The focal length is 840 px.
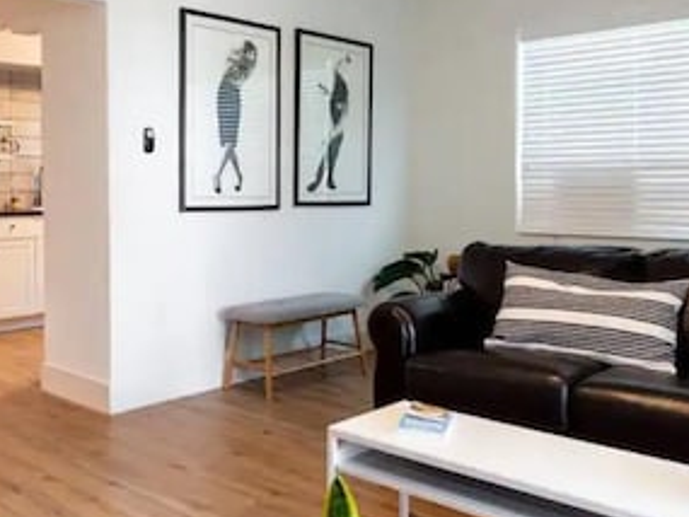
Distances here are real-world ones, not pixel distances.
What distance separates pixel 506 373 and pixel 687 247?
2.03 meters

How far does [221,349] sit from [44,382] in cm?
99

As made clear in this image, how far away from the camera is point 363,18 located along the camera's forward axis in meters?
5.45

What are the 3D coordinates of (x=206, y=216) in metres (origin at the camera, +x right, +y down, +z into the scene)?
(-0.75, -0.23, 4.50)

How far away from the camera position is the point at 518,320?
359 cm

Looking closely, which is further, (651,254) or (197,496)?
(651,254)

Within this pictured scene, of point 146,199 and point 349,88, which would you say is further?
point 349,88

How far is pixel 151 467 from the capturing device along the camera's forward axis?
10.8 ft

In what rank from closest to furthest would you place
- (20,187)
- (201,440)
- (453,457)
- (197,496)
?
(453,457) → (197,496) → (201,440) → (20,187)

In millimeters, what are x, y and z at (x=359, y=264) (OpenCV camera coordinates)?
(74, 42, 5586)

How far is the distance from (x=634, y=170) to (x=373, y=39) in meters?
1.77

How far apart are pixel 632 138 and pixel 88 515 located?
3558 millimetres

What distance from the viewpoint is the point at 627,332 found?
3.37 m

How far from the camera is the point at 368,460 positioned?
264 centimetres

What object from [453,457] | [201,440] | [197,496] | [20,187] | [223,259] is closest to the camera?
[453,457]

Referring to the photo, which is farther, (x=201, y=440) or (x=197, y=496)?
(x=201, y=440)

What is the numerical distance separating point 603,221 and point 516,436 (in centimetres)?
271

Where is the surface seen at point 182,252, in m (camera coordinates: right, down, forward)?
(-0.86, -0.03, 4.37)

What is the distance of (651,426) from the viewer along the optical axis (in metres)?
2.86

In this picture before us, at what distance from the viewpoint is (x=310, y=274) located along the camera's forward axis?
206 inches

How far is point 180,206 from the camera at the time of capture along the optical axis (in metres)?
4.33

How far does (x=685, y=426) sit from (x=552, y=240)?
254 centimetres

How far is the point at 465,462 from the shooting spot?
91.4 inches
